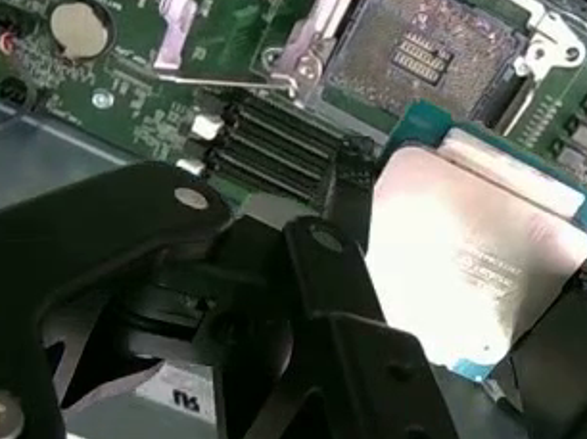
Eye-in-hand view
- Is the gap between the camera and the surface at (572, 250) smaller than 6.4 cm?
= no
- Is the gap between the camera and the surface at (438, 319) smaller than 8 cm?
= no
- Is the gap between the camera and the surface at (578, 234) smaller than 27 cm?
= yes
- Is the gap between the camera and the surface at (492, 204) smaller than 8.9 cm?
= no
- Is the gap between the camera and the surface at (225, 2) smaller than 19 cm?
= no
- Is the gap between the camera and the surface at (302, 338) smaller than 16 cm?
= yes
